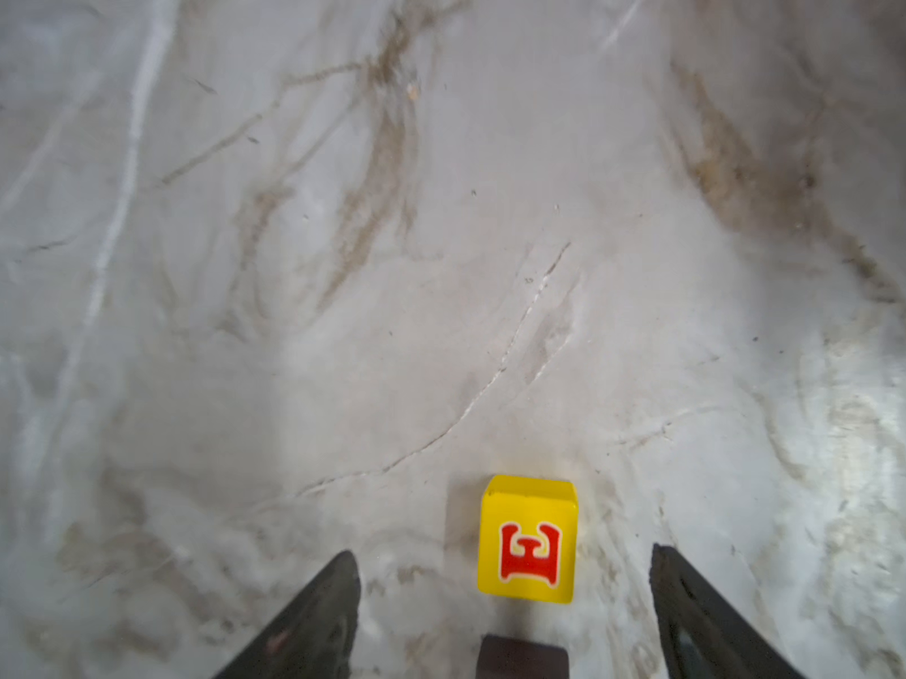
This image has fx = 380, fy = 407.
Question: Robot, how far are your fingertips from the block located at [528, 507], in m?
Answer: 0.020

